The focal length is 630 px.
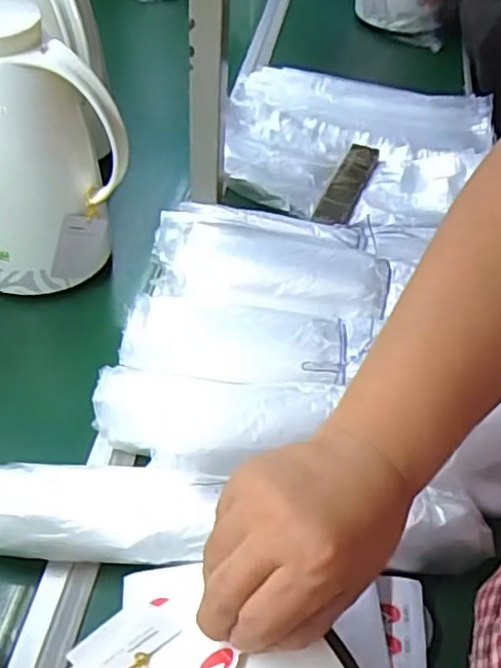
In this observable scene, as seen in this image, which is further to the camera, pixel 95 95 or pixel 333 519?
pixel 95 95

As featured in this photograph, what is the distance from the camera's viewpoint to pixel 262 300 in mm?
589

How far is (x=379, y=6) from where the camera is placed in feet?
3.992

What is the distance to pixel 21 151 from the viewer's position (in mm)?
590

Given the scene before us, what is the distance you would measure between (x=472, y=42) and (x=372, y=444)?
3.483ft

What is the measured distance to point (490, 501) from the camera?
0.525m

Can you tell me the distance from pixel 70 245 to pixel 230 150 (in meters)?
0.271

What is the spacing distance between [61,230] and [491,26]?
86.6 cm

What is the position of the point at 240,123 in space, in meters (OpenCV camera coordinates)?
(-0.013, -0.272, 0.865)

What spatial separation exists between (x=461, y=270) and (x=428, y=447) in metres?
0.085

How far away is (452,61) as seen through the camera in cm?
122.3

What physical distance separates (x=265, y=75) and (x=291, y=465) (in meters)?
0.882

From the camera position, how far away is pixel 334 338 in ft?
1.777

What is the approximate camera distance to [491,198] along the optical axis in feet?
1.046

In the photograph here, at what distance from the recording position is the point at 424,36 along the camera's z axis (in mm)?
1221

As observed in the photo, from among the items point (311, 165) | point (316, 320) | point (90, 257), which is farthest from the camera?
point (311, 165)

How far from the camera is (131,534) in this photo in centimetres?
45.3

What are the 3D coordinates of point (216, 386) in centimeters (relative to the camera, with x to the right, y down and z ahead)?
(-3.0, 4.7, 54.4)

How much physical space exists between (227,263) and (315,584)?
387 mm

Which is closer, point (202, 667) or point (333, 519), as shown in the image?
point (333, 519)

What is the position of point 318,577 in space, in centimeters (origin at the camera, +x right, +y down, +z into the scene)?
(2.8, 9.8, 24.5)

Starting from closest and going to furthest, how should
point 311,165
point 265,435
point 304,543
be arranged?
point 304,543, point 265,435, point 311,165

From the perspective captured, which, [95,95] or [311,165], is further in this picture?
[311,165]
